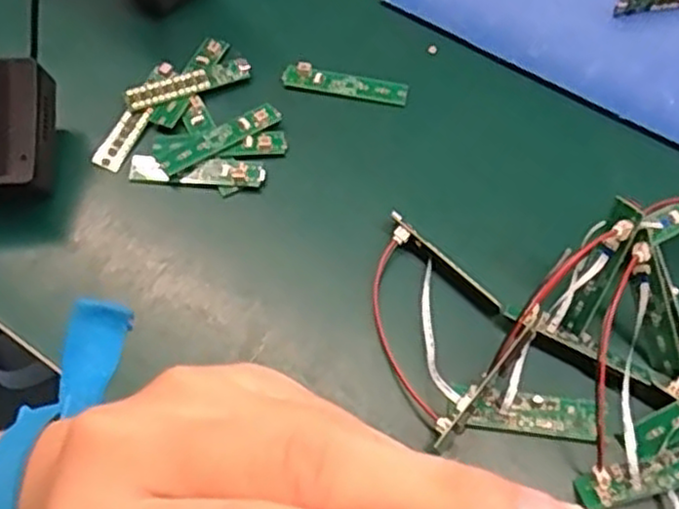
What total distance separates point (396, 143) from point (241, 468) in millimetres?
364

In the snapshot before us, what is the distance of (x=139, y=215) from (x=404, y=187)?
166mm

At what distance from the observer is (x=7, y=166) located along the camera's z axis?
415 mm

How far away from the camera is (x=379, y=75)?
0.500 meters

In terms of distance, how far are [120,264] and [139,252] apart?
14 mm

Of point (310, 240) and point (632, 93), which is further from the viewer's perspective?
point (632, 93)

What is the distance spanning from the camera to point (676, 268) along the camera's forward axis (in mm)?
410

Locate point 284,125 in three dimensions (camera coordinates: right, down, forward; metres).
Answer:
(-0.037, -0.086, 0.482)

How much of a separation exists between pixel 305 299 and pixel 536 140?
0.616 feet

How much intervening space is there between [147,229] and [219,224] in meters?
0.043

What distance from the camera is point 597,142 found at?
1.554ft

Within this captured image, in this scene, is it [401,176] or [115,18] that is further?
[115,18]

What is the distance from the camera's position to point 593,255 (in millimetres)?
385

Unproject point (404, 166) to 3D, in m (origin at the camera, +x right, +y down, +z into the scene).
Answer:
(0.042, -0.057, 0.463)

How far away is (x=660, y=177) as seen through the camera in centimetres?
45.9

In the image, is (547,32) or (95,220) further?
(547,32)

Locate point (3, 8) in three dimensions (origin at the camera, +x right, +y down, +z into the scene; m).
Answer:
(-0.255, -0.187, 0.549)

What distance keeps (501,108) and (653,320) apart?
0.176m

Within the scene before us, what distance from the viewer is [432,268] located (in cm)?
42.4

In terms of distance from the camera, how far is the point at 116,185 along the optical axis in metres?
0.456

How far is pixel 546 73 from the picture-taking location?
499mm
